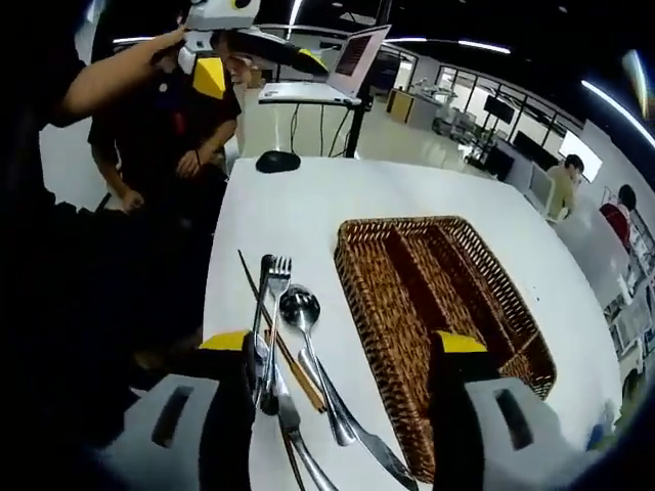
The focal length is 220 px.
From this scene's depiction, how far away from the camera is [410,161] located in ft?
8.45

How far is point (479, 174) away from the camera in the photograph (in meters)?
2.97

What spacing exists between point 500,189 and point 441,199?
1.585 feet

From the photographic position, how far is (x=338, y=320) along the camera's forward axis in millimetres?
239

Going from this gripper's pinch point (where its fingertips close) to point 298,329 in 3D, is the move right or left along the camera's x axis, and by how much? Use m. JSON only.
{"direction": "left", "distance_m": 0.057}

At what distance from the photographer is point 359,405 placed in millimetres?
170

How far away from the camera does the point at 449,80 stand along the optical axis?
3704 mm

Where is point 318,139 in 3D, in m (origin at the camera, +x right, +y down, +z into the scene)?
(-0.263, -1.254, 2.506)

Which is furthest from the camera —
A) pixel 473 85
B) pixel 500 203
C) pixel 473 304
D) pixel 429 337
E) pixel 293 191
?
pixel 473 85

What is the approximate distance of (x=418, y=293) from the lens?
254 mm

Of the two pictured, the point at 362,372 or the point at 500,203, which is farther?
the point at 500,203

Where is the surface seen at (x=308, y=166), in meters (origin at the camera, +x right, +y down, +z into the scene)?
(-0.073, -0.172, 0.485)

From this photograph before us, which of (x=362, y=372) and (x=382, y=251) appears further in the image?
(x=382, y=251)

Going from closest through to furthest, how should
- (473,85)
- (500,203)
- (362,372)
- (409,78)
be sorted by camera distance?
1. (362,372)
2. (500,203)
3. (473,85)
4. (409,78)

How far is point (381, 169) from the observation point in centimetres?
53.7

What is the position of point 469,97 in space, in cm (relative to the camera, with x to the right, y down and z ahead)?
(304.0, -331.9, 355.3)

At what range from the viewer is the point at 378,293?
26.7cm

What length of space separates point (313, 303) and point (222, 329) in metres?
0.11

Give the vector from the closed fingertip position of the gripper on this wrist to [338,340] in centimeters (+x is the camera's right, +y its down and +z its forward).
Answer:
(-1.3, 5.8, 9.4)

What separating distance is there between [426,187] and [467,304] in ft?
1.13

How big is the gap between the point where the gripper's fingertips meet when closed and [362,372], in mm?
114

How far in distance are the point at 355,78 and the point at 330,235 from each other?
45.7 cm

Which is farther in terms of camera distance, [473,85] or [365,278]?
[473,85]

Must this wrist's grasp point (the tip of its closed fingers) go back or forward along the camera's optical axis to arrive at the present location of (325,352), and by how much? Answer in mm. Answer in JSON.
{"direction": "forward", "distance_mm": 82}

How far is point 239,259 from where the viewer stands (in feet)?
0.90

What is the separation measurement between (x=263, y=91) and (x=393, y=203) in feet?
1.55

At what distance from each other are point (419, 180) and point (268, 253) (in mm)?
437
